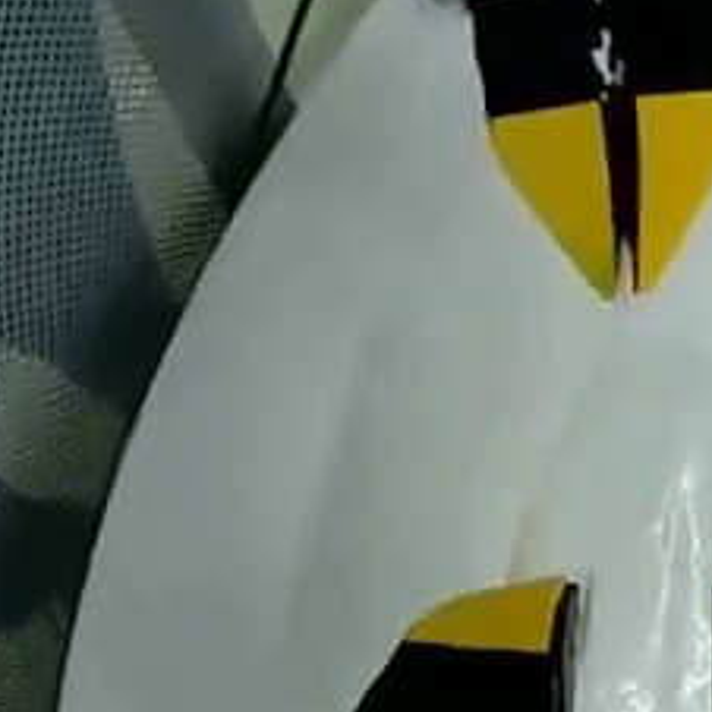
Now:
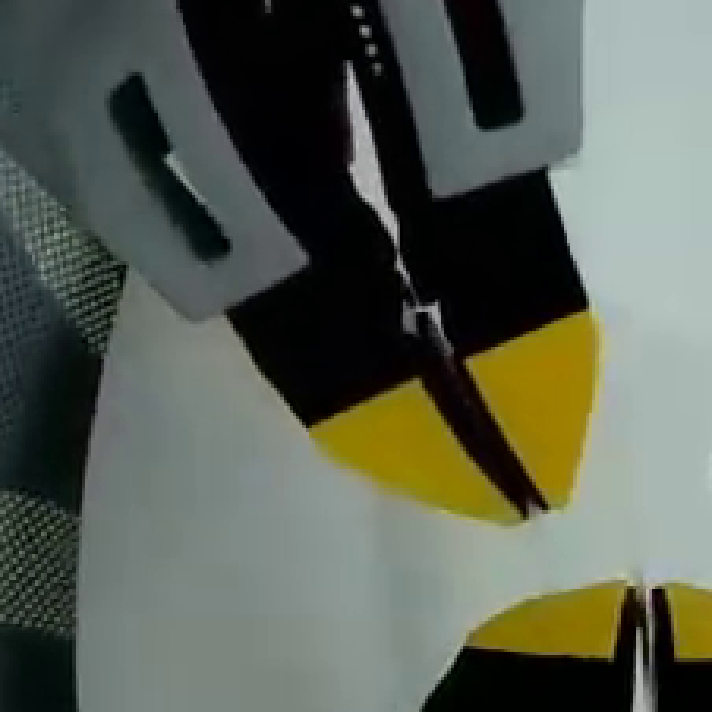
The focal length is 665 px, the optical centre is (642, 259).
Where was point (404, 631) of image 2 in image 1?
[419, 607]
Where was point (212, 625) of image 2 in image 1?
[244, 558]
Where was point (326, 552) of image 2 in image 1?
[368, 522]
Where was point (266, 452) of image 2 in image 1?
[336, 419]
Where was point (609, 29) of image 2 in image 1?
out of view
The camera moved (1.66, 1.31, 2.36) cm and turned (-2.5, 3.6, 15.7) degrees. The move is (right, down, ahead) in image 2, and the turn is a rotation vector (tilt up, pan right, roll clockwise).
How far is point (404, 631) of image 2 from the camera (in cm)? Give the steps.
Same point in image 1: (419, 607)
Lens distortion: too large to triangulate
Estimated depth ≈ 15.6 cm
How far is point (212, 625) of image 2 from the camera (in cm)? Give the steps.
Same point in image 1: (244, 558)
Lens distortion: too large to triangulate
Estimated depth ≈ 13.5 cm
